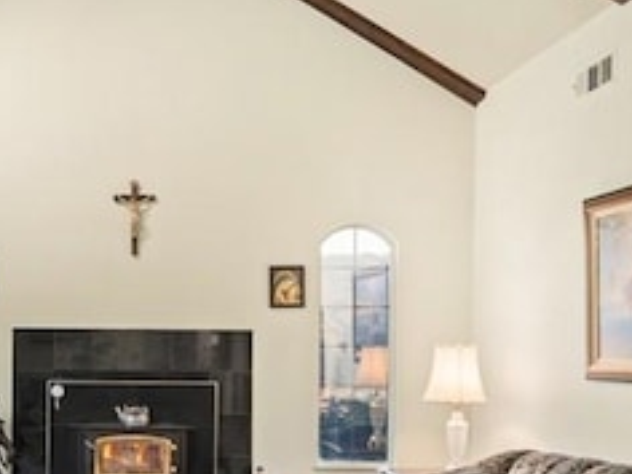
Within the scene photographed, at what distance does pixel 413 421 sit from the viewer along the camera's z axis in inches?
255

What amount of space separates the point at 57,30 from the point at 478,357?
393cm

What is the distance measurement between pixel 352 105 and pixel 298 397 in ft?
7.37

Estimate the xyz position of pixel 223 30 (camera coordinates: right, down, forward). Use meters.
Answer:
(-0.73, -1.56, 6.47)

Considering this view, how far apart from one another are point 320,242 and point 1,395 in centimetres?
266

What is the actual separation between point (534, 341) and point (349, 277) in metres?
1.46

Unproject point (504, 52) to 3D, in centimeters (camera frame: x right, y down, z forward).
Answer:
(118, -120, 603)

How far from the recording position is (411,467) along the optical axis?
6372 millimetres

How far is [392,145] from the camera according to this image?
666 centimetres

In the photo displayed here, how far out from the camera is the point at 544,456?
5.15 m

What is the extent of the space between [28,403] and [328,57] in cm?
345

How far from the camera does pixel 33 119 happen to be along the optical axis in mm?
6075

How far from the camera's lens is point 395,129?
668 centimetres

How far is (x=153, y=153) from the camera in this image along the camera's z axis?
6268mm

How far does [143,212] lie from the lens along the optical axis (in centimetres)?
617

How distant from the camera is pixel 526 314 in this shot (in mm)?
5849

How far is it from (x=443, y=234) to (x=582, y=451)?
6.88ft

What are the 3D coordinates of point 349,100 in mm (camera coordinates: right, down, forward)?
(206, -1020, 6622)
